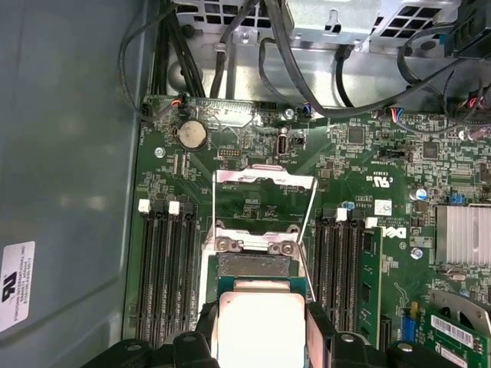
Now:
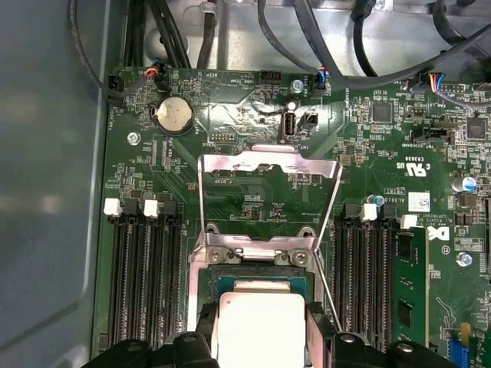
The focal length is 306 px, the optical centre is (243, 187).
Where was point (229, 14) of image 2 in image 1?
[236, 52]
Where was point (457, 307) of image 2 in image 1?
[410, 290]
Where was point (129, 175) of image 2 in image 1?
[155, 181]
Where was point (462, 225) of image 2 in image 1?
[417, 226]
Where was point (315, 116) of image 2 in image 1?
[302, 138]
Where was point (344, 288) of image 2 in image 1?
[321, 273]
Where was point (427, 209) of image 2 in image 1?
[389, 213]
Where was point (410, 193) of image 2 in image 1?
[376, 200]
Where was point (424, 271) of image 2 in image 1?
[379, 260]
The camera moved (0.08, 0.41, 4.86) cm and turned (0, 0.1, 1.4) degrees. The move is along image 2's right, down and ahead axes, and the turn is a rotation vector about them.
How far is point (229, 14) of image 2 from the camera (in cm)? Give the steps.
Same point in image 1: (236, 52)
Lens distortion: small
Corrected for the turn = (236, 52) rotated by (0, -0.1, -1.4) degrees = (232, 52)
Disparity in y = 52 - 14 = 38 px
Pixels from centre = 52 - 187 = -135 px
Depth = (focal length × move down - pixels from centre × move ahead) / disparity = (306 × 0.41 - (-135) × 4.86) / 38 = (125.46 - (-656.1)) / 38 = 781.56 / 38 = 20.6 cm
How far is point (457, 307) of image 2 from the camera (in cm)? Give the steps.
Same point in image 1: (410, 290)
Lens distortion: small
Corrected for the turn = (410, 290) rotated by (0, -0.1, -1.4) degrees = (412, 286)
Disparity in x = 412 - 457 = -45 px
Pixels from centre = 412 - 243 = 169 px
Depth = (focal length × move right - pixels from centre × move ahead) / disparity = (306 × 0.08 - 169 × 4.86) / (-45) = (24.48 - 821.34) / (-45) = -796.86 / (-45) = 17.7 cm
